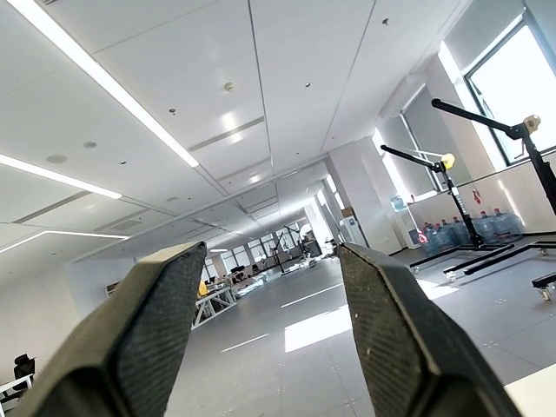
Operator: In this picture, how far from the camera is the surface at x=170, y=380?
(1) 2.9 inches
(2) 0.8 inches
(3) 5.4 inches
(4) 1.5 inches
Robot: (1)
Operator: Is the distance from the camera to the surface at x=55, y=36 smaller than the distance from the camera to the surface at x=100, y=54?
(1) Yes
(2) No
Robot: (1)
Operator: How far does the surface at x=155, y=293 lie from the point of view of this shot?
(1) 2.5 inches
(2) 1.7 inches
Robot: (1)
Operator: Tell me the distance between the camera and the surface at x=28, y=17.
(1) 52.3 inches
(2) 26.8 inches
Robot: (1)
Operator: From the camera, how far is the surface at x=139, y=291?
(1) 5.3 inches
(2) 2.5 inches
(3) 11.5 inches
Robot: (2)
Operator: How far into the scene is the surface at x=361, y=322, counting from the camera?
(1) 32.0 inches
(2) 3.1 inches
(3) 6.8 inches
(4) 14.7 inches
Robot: (2)
